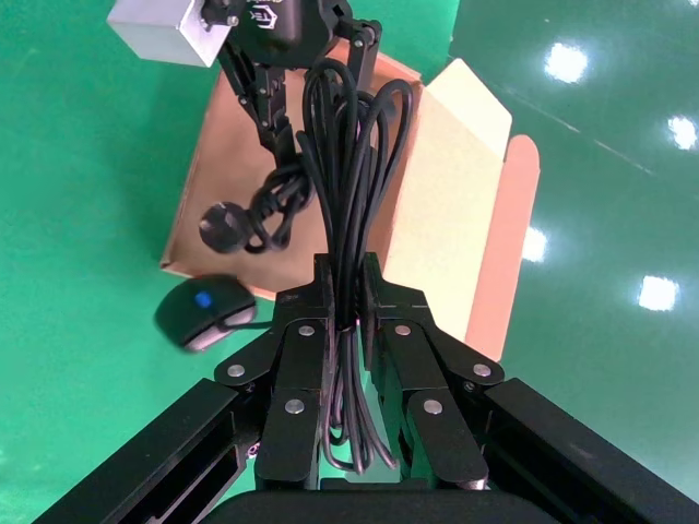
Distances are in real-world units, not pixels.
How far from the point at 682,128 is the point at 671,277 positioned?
0.236 meters

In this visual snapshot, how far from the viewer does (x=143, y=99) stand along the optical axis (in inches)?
15.27

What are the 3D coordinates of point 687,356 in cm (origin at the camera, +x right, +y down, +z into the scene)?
(52.9, 14.9, 77.6)

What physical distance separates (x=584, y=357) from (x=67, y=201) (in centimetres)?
63.7

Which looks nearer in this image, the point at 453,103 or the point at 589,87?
the point at 453,103

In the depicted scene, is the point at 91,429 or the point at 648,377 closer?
the point at 91,429

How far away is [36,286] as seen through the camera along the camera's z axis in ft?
1.137

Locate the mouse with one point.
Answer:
(204, 311)

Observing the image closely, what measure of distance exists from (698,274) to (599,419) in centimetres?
31.7

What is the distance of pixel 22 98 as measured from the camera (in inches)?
13.56

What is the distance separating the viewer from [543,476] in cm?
8.8

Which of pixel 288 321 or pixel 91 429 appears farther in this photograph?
pixel 91 429

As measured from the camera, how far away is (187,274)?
368mm

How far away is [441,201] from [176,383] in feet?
1.059

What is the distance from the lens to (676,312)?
76.3cm

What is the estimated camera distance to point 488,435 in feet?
0.324

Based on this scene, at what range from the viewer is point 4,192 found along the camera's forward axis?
338 mm

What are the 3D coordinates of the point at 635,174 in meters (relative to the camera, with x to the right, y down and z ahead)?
(0.411, -0.127, 0.713)
